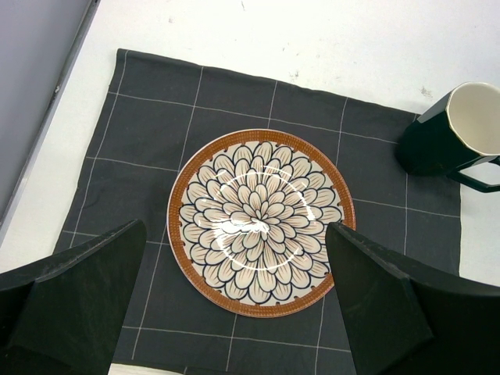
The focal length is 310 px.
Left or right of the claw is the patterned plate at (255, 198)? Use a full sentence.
To grasp the patterned plate at (255, 198), the jaws have to slide right.
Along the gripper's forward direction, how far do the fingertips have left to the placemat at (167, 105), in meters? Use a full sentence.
Moving straight along its axis, the tool tip reaches the level of the placemat at (167, 105) after 0.246 m.
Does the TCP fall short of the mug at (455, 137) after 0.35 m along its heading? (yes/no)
No
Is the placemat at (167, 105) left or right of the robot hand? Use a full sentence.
Compared with the jaws, the placemat at (167, 105) is off to the left.
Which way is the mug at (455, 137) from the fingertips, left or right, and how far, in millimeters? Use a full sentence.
The left/right gap between the gripper fingers and the mug at (455, 137) measures 209 mm to the right.
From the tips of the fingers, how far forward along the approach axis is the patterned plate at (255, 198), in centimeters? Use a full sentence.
Moving straight along its axis, the tool tip reaches the level of the patterned plate at (255, 198) after 14.1 cm.
